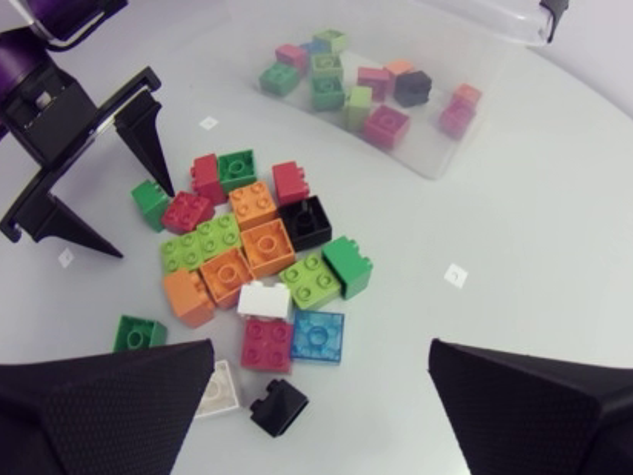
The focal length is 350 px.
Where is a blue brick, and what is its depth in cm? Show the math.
Position in the image: (317, 337)
Endpoints: (292, 334), (343, 339)
Span in the image = √((343 − 292)² + (339 − 334)²) = 51 px
Real span ≈ 3.2 cm
Distance = focal length × real span / span in the image = 350 × 3.2 / 51 = 22.0 cm
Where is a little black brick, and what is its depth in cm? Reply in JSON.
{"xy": [280, 406], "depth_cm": 18.8}
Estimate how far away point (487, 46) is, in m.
0.154
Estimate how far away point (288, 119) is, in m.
0.332
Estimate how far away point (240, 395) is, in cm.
21.0
